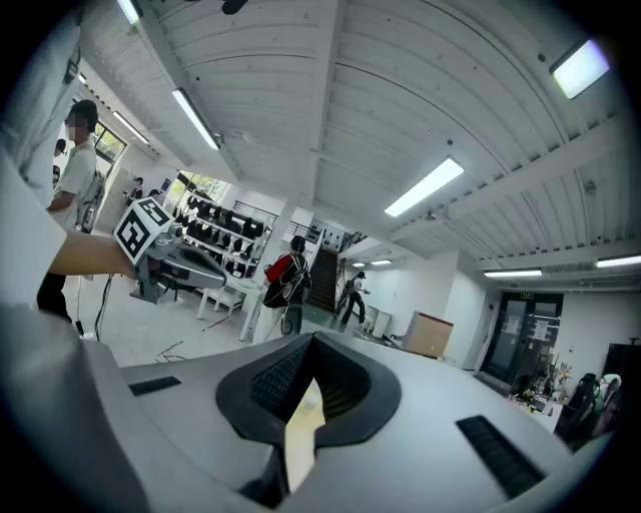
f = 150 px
farther item, the spot at pixel (229, 160) vs the spot at pixel (435, 182): the spot at pixel (229, 160)
straight-line distance the spot at pixel (214, 322) to the spot at pixel (361, 134): 3.18 m
extra depth of the spot at pixel (430, 305) over the spot at pixel (347, 179): 0.60 m
sensor-to-spot at pixel (361, 134) distance: 1.38 m
3D distance between the spot at pixel (229, 160) and the spot at pixel (347, 179): 2.38 m
depth of the spot at pixel (214, 322): 1.93 m
